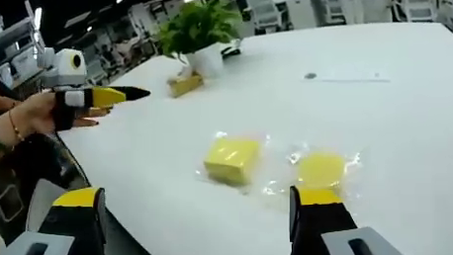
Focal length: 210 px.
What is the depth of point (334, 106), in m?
0.397
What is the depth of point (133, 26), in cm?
525.9
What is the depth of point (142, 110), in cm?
84.7
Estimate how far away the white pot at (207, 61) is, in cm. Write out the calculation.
True span ~ 12.9 cm
Edges: (193, 68), (222, 57)
Apparent span = sqrt((222 - 193)**2 + (68 - 57)**2) = 31 px
Distance from the camera = focal length * true span / apparent span = 210 * 12.9 / 31 = 87.4 cm
